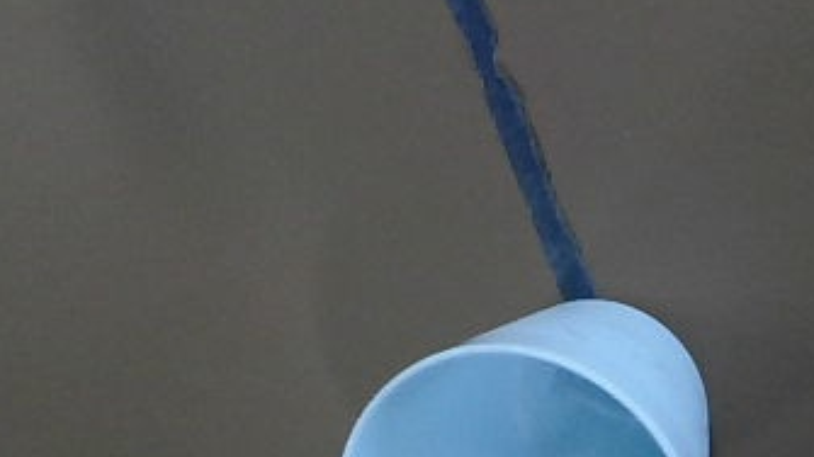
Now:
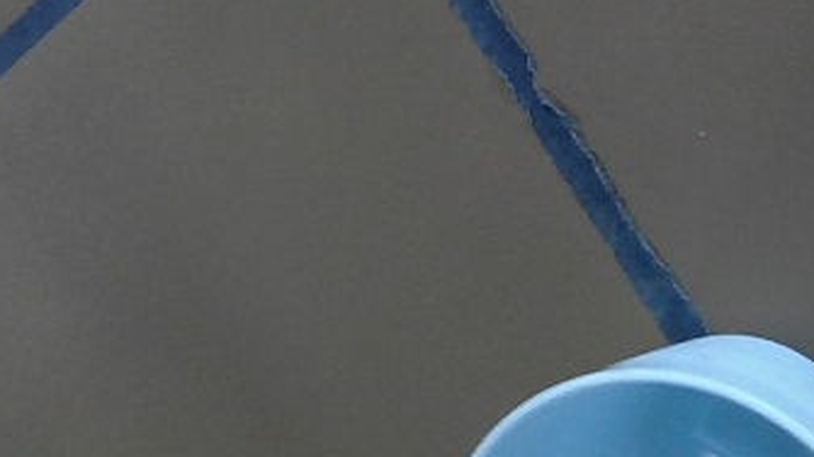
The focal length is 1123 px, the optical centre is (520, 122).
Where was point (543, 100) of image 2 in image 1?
[497, 73]
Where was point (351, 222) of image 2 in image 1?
[307, 137]
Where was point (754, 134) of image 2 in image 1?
[670, 144]
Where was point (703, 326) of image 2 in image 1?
[592, 290]
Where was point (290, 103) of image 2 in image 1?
[272, 20]
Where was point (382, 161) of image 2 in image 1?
[346, 91]
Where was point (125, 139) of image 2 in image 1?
[112, 16]
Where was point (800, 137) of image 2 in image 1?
[707, 155]
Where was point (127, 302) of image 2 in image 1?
[91, 160]
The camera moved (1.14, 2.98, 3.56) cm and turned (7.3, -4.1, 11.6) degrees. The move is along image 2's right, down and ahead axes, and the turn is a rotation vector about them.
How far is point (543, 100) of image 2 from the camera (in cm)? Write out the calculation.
In image 1: (497, 73)
Lens distortion: small
Corrected for the turn = (497, 73) rotated by (-7.3, 4.1, -11.6) degrees = (582, 213)
Shift in y = 213 − 100 = 113 px
Pixels from centre = 213 − 122 = 91 px
Depth = (focal length × move down − pixels from centre × move ahead) ÷ shift = (1123 × 2.98 − 91 × 3.56) ÷ 113 = (3346.54 − 323.96) ÷ 113 = 3022.58 ÷ 113 = 26.7 cm
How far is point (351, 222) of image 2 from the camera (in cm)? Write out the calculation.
In image 1: (307, 137)
Lens distortion: small
Corrected for the turn = (307, 137) rotated by (-7.3, 4.1, -11.6) degrees = (409, 314)
Shift in y = 314 − 222 = 92 px
Pixels from centre = 314 − 122 = 192 px
Depth = (focal length × move down − pixels from centre × move ahead) ÷ shift = (1123 × 2.98 − 192 × 3.56) ÷ 92 = (3346.54 − 683.52) ÷ 92 = 2663.02 ÷ 92 = 28.9 cm
